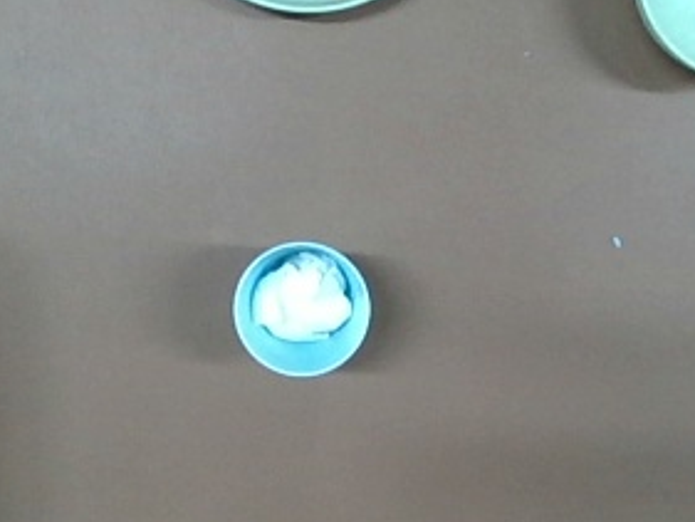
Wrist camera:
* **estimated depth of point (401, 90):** 61.6 centimeters.
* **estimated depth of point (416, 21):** 61.3 centimeters.
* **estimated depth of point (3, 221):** 61.8 centimeters.
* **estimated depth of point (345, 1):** 59.9 centimeters.
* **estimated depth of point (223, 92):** 61.4 centimeters.
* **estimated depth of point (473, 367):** 63.1 centimeters.
